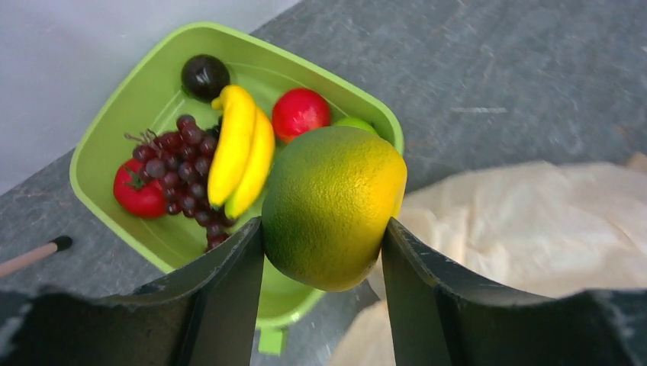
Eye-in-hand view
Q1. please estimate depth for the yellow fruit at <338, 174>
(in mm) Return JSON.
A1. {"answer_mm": 127}

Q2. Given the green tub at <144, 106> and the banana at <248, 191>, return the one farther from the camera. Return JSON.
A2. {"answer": "green tub"}

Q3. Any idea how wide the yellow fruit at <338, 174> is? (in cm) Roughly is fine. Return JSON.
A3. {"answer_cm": 5}

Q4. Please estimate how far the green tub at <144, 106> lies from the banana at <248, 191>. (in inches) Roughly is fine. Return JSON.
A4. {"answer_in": 8}

